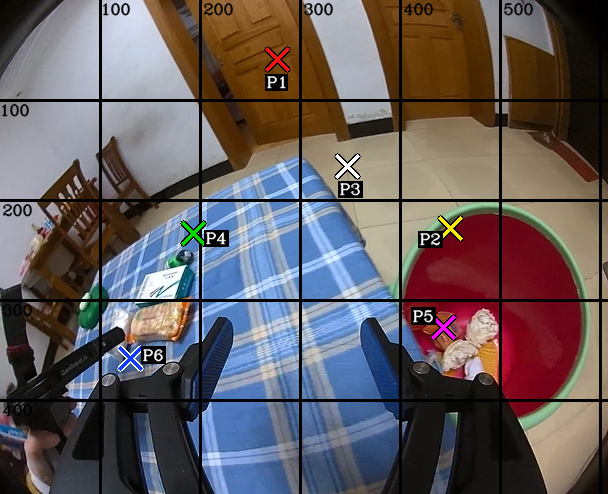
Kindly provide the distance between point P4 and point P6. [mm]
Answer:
212 millimeters
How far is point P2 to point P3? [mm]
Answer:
1249 millimeters
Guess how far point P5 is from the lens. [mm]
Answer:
327 millimeters
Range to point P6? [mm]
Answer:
225 millimeters
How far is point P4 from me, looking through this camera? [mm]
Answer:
343 millimeters
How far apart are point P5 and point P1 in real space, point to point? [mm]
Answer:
1960 millimeters
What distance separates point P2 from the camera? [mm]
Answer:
229 millimeters
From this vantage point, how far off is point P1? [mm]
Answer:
1311 millimeters
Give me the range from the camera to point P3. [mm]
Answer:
1349 millimeters
